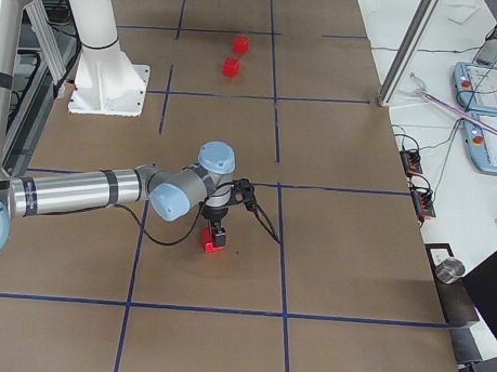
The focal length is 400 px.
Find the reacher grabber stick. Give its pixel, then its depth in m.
(423, 91), 1.648 m
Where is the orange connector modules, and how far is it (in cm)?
(421, 197), 129.3 cm
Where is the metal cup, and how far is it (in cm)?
(447, 271), 108.4 cm
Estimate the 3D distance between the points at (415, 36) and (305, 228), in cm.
67.4
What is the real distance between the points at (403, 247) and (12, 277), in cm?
107.0
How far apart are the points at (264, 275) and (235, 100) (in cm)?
68.6
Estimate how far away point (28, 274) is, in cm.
107.0
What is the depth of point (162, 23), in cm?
173.5
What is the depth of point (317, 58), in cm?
160.2
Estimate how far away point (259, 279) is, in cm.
106.0
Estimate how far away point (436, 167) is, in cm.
141.2
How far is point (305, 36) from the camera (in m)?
1.69
